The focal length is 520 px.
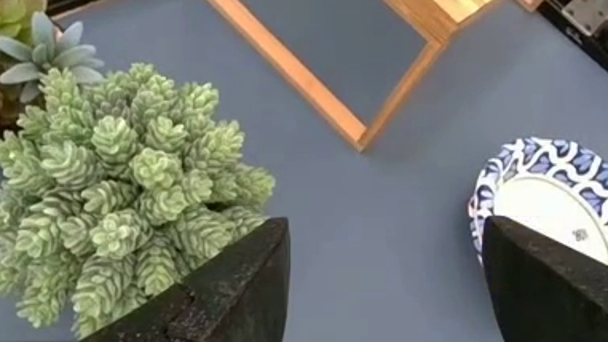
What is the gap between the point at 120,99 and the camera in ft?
0.954

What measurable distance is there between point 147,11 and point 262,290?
455mm

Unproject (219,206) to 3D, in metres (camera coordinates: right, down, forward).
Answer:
(-0.048, 0.020, 0.304)

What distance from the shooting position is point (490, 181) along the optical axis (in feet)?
1.427

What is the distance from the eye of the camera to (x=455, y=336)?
42.0cm

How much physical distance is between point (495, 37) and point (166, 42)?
42.3 centimetres

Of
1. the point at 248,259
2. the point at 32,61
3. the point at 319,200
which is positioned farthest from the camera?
the point at 319,200

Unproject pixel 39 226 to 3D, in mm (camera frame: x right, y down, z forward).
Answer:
(-119, 25, 242)

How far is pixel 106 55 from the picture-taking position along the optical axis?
0.442 m

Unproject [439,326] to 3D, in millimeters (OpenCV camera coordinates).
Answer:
(111, 127, 419)

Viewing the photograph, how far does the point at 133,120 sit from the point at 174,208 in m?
0.060

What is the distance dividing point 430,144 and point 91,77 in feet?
1.080

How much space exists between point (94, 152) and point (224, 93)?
0.220 meters

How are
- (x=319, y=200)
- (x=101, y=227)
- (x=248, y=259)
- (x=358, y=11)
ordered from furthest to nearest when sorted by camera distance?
(x=358, y=11), (x=319, y=200), (x=101, y=227), (x=248, y=259)

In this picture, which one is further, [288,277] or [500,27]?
[500,27]

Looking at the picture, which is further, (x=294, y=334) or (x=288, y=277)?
(x=294, y=334)

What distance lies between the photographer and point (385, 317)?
0.409 metres

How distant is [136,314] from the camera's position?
6.7 cm

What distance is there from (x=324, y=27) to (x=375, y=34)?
0.063 m

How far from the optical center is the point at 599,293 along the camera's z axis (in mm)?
68

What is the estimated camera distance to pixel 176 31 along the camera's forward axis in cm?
48.4

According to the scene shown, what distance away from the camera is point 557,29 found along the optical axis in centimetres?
72.0
